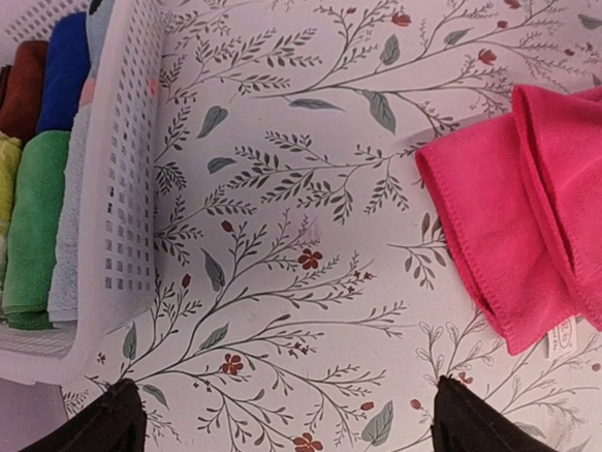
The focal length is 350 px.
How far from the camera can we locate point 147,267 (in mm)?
229

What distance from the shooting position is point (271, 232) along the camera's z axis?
236mm

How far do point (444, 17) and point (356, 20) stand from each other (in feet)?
0.24

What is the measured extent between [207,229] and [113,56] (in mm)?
135

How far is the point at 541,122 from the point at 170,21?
1.112 ft

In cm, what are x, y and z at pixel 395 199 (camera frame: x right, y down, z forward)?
(6.1, -1.7, 22.1)

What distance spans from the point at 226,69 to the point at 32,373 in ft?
0.86

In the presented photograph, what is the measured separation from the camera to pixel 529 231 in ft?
0.62

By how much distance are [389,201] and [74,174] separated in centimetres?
21.0

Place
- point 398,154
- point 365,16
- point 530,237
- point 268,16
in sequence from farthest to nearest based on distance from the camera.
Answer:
point 268,16
point 365,16
point 398,154
point 530,237

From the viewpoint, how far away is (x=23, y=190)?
214mm

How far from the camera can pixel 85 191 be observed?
15.0cm

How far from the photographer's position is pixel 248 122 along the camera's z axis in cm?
25.5

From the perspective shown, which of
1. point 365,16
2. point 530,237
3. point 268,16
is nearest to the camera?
point 530,237

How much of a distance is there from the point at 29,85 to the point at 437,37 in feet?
1.24

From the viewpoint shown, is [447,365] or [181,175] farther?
[181,175]

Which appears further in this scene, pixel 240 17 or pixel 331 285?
pixel 240 17

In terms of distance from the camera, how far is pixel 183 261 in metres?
0.25

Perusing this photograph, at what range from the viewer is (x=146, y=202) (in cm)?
23.7

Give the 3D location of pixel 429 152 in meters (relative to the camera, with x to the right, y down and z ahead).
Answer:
(0.079, -0.045, 0.203)

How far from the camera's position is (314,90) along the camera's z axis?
0.25m

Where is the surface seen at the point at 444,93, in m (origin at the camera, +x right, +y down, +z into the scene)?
(0.103, -0.094, 0.225)

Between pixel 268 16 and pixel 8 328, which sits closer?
pixel 8 328
